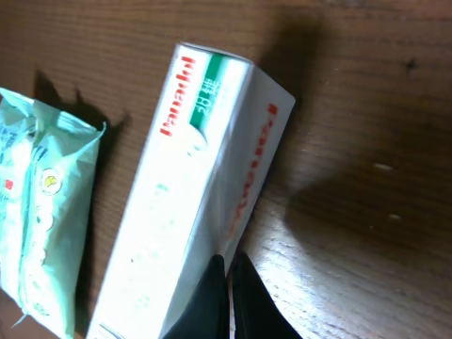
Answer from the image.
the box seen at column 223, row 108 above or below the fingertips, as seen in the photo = above
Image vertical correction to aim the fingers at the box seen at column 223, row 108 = up
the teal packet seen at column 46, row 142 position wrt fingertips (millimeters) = 87 left, then 20 up, then 69 forward
